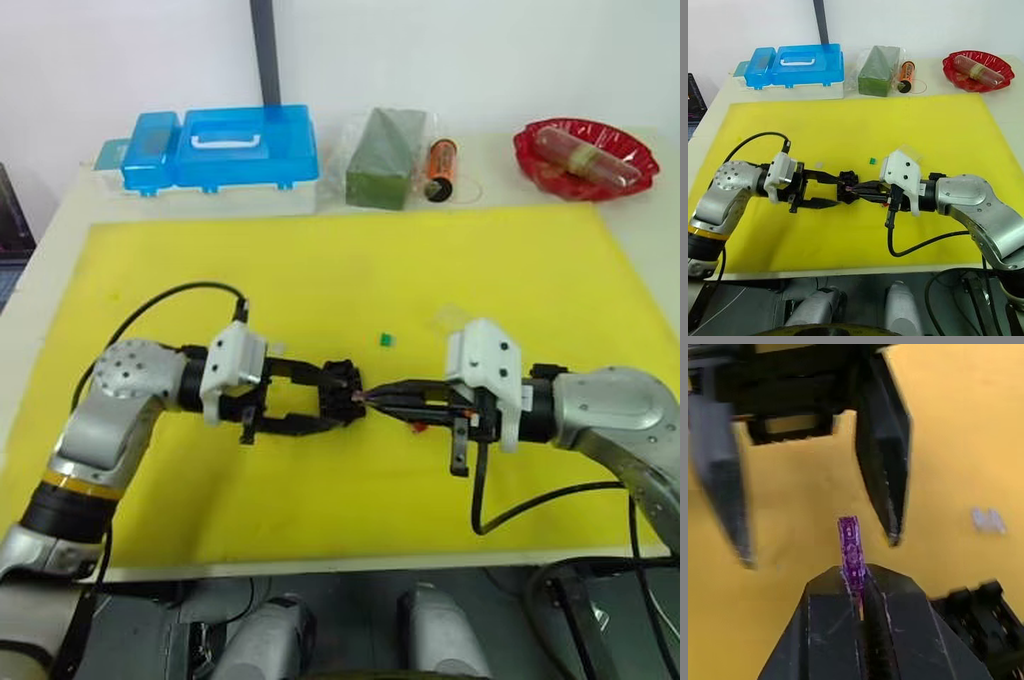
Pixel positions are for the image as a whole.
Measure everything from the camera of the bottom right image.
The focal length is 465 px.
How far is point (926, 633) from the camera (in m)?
0.07
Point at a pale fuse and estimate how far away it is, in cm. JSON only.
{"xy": [988, 518], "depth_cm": 27.9}
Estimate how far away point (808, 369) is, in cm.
17.2
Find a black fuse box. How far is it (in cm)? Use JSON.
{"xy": [988, 626], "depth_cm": 19.0}
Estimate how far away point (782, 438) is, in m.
0.20
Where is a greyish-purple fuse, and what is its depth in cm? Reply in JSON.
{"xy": [849, 547], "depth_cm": 10.3}
